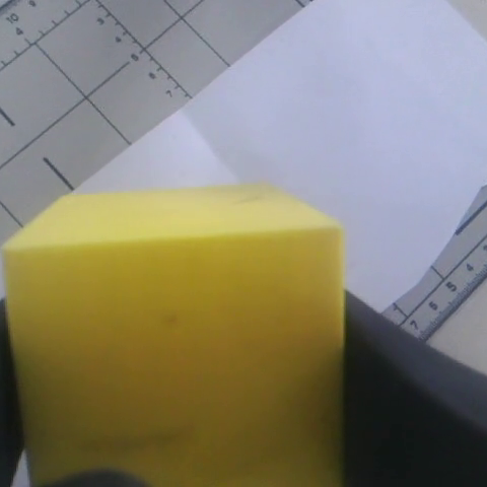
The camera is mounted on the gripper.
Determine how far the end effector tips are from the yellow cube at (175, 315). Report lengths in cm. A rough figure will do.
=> 3 cm
